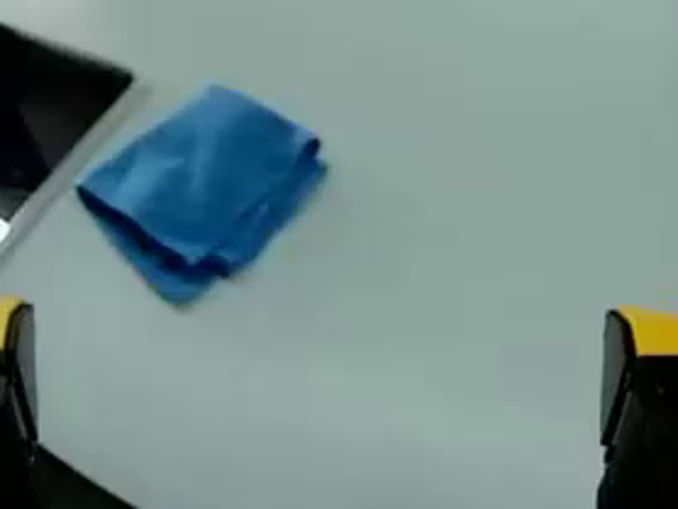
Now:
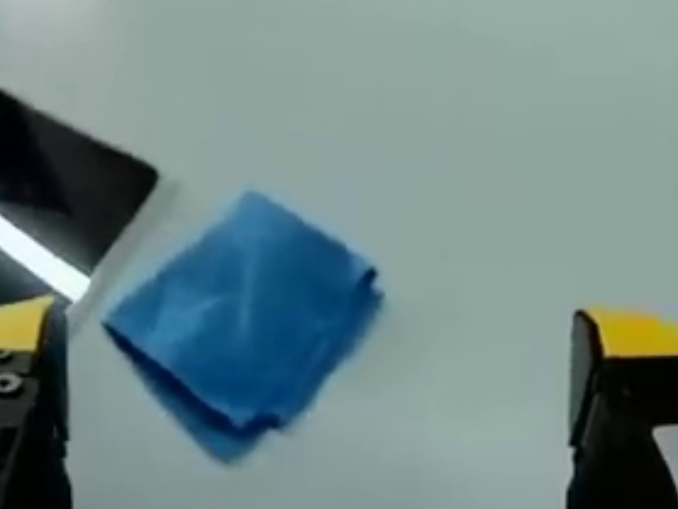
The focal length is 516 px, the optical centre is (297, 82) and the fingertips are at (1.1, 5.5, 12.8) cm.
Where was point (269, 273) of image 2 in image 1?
[224, 141]
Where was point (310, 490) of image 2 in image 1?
[257, 335]
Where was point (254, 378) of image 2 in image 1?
[207, 221]
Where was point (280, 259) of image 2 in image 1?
[235, 131]
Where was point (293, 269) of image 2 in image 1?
[246, 138]
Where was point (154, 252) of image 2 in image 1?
[126, 132]
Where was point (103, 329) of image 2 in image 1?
[76, 193]
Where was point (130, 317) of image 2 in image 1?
[101, 179]
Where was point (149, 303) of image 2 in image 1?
[120, 166]
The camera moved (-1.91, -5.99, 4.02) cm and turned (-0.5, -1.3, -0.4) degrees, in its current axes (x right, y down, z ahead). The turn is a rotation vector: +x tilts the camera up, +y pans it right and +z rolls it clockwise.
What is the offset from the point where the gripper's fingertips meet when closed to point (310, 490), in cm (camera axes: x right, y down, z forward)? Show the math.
Match in image 1: (257, 335)
Lens distortion: too large to triangulate
Depth ~ 16.2 cm
Right of the camera ~ 0.5 cm
Down from the camera ~ 16.7 cm
Offset = (right, down, depth) - fingertips = (0.5, 16.7, 16.2) - (1.1, 5.5, 12.8) = (-0.6, 11.2, 3.4) cm
Between the fingers? no
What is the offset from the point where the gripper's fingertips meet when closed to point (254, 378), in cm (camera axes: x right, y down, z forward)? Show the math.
Match in image 1: (207, 221)
Lens distortion: too large to triangulate
Depth ~ 18.9 cm
Right of the camera ~ -1.8 cm
Down from the camera ~ 12.3 cm
Offset = (right, down, depth) - fingertips = (-1.8, 12.3, 18.9) - (1.1, 5.5, 12.8) = (-2.9, 6.8, 6.1) cm
Between the fingers? no
